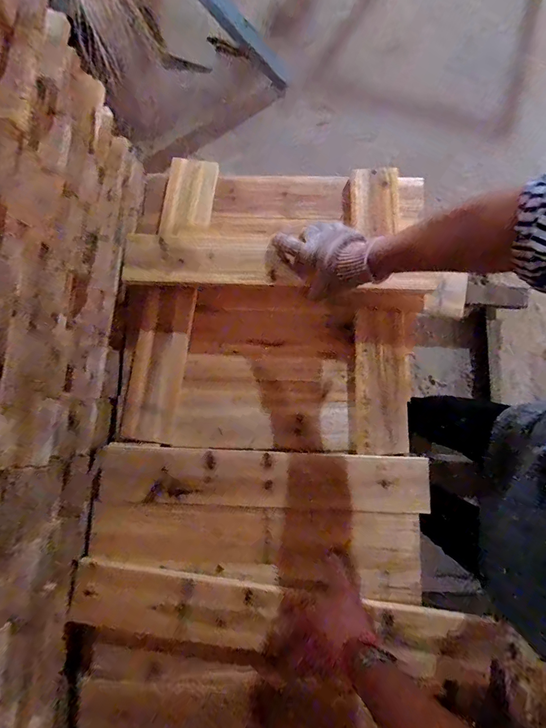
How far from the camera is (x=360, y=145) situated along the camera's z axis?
1624 mm

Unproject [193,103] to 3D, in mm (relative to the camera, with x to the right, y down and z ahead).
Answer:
(-282, -928, 1276)

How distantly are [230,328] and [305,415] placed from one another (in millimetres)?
201

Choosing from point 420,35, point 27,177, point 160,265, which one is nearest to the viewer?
point 27,177

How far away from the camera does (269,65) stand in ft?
4.193

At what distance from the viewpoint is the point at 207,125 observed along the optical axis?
1.334m

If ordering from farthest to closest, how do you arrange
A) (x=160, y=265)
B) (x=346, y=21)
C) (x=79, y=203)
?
(x=346, y=21) > (x=160, y=265) > (x=79, y=203)

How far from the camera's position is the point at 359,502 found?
0.561m

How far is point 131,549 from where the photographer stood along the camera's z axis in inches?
21.87

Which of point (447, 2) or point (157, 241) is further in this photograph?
point (447, 2)

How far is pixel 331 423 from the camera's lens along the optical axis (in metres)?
0.614

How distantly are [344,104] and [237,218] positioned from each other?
1268 millimetres

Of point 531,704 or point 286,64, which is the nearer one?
point 531,704

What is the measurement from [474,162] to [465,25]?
0.551m

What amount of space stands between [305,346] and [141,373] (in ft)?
0.948

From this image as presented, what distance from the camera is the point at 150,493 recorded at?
0.574 m

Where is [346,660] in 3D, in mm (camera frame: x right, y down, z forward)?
(104, 423, 510)

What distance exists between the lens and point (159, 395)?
2.035 feet

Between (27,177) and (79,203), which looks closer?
(27,177)

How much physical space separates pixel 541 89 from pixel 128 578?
233.9 centimetres

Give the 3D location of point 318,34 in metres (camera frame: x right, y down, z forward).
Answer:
(0.179, -1.291, 1.404)

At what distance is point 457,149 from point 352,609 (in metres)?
1.925

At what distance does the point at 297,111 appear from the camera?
4.744ft
